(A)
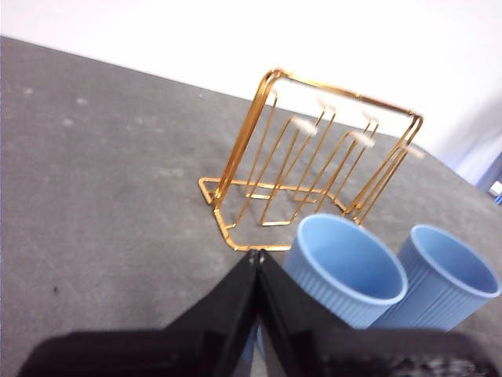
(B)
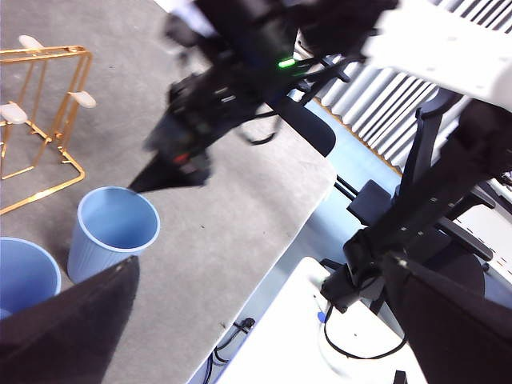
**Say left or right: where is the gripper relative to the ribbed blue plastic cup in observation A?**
left

